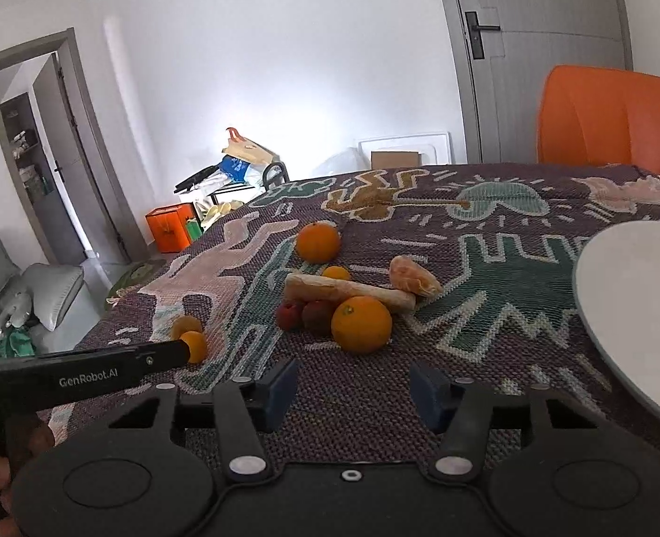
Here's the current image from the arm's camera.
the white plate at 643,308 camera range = 16.6 centimetres
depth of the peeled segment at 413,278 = 23.0 centimetres
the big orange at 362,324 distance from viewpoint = 21.0 centimetres
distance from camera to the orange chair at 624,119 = 50.2 centimetres
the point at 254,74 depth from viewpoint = 170.0 centimetres
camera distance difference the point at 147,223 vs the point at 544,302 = 233.5 centimetres
